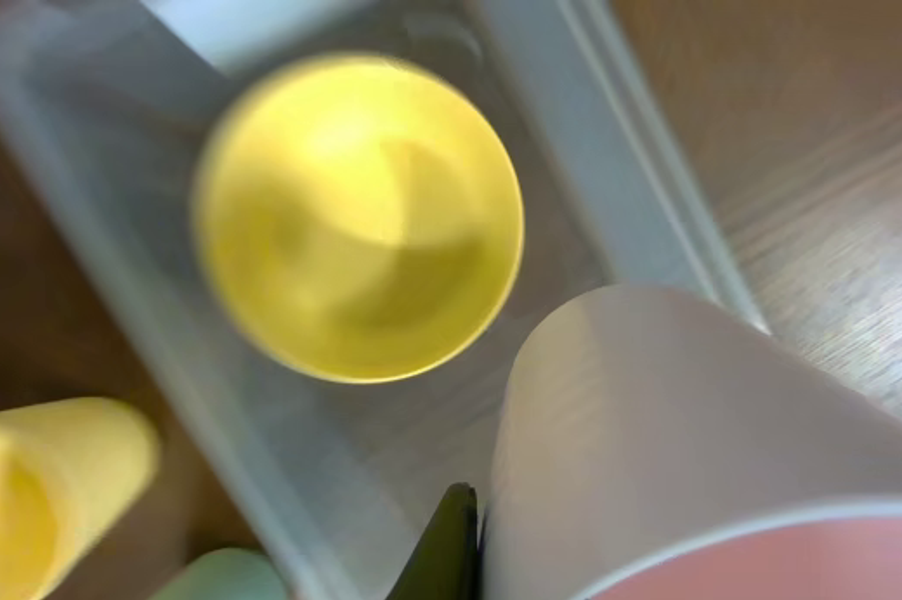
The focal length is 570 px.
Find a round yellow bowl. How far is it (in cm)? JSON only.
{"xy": [358, 196], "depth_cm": 25.0}
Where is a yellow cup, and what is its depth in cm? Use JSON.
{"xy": [45, 467], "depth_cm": 20.1}
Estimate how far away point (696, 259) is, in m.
0.295
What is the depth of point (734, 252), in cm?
29.6
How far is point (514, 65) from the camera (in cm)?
27.7
